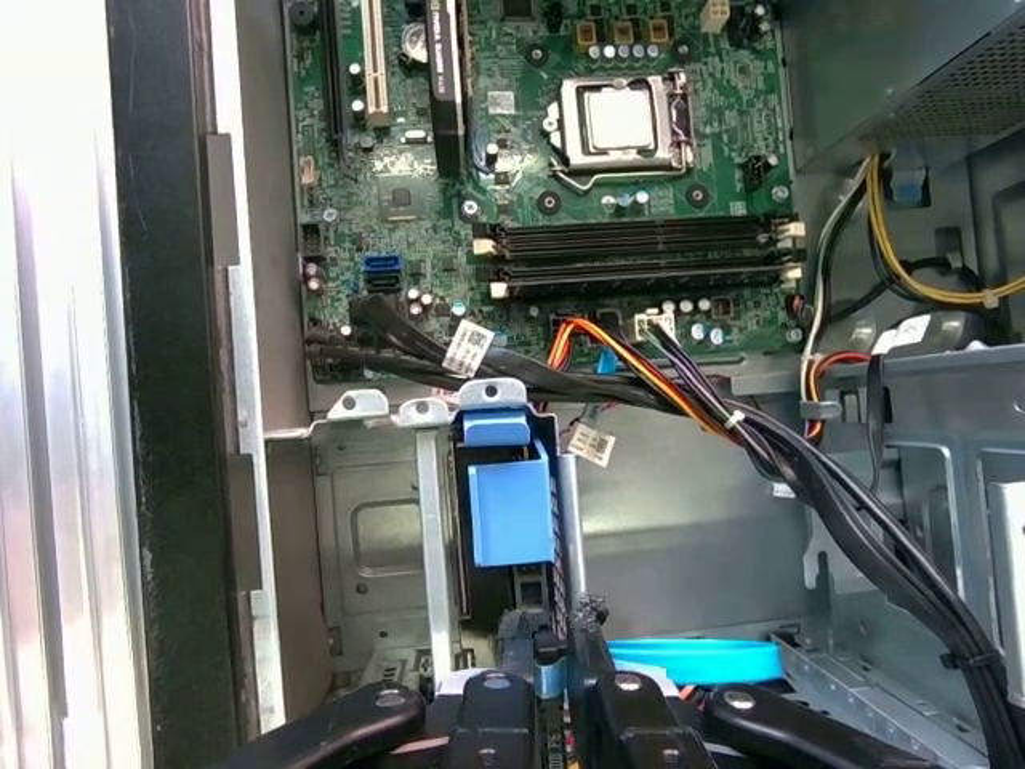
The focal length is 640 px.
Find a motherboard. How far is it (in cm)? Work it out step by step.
Position in the image: (518, 167)
Opposite edges: (297, 181), (790, 181)
Size in the image = 790 - 297 = 493 px
True size ≈ 24.5 cm
Depth = focal length * true size / size in the image = 640 * 24.5 / 493 = 31.8 cm
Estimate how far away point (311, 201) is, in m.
0.30
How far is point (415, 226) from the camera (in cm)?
30.4
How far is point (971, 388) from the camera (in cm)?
21.8
